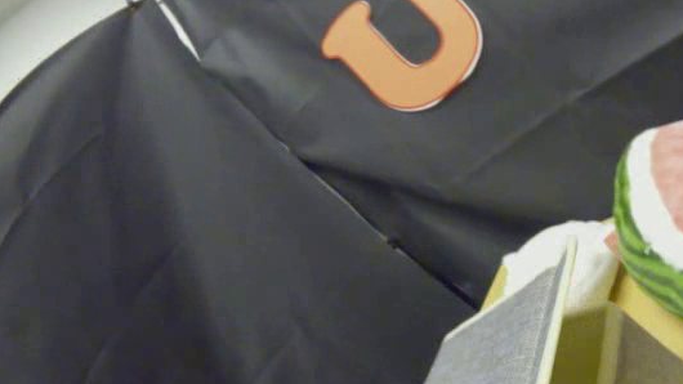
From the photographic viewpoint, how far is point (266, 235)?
1003mm

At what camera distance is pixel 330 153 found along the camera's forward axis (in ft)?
3.396

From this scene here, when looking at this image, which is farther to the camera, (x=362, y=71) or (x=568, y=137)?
(x=362, y=71)

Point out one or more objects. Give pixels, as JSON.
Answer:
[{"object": "raised lid", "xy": [491, 356]}]

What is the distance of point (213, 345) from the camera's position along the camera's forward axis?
2.880 ft

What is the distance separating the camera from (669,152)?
0.322 meters

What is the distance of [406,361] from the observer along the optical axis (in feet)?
3.132

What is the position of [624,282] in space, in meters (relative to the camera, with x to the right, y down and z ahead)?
(0.351, 0.136, 0.425)

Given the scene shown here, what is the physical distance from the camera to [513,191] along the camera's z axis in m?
0.770

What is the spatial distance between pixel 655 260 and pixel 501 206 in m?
0.535

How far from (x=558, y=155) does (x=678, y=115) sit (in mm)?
234

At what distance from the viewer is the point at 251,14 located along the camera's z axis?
0.986 metres

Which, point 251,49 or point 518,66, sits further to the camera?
point 251,49

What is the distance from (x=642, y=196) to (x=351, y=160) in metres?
0.741

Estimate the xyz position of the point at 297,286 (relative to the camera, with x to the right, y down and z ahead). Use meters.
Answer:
(-0.119, 0.246, 0.973)

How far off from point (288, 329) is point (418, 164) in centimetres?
52.4

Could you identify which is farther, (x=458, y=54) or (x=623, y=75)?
(x=458, y=54)

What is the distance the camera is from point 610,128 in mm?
571
